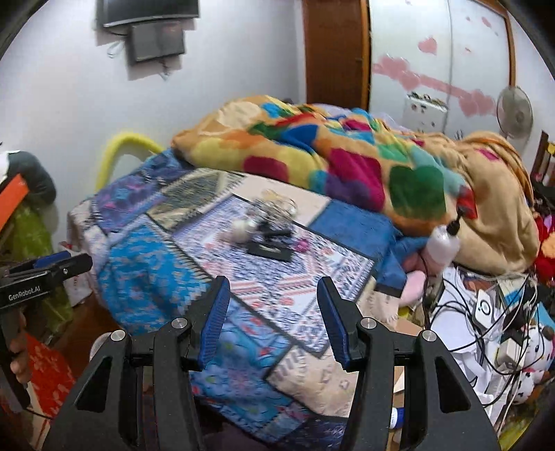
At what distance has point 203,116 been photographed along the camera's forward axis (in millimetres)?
1467

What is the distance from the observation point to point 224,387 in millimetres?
229

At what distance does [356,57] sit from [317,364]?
2855 mm

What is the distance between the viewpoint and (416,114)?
1.183 meters

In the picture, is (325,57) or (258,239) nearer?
(258,239)

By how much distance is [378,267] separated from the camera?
295mm

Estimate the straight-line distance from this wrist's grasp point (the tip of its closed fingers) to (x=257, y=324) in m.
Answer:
0.146

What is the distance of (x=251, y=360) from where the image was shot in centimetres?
21.9

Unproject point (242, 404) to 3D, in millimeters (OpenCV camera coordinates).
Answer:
(-38, 237, 217)

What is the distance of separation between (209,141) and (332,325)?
699 mm

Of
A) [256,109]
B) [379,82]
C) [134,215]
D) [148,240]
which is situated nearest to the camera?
[148,240]

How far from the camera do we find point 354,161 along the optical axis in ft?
1.503

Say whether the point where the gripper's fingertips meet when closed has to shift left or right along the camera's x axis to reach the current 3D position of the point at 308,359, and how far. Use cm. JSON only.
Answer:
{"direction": "right", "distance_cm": 4.1}

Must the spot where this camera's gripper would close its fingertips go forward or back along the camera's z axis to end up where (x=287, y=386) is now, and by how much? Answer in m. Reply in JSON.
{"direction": "forward", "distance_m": 0.065}

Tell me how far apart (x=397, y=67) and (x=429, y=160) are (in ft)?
5.642

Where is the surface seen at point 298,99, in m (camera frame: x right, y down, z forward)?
(0.385, -1.809, 2.547)

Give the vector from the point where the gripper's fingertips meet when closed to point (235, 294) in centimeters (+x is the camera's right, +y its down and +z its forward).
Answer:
(-5.0, 5.3, 15.4)

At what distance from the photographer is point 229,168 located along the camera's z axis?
59.7 centimetres

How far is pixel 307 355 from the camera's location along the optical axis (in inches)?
8.42

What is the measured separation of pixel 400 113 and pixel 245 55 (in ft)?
5.046

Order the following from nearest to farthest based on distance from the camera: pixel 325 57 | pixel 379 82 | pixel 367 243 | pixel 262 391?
1. pixel 262 391
2. pixel 367 243
3. pixel 379 82
4. pixel 325 57

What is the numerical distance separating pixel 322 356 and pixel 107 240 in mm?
478

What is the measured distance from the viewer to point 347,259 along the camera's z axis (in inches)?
12.27

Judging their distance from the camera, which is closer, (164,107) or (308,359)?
(308,359)

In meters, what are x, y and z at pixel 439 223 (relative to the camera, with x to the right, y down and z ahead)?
(0.362, -0.014, 0.356)

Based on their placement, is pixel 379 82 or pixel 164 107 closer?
pixel 164 107

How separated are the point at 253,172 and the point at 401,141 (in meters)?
0.416
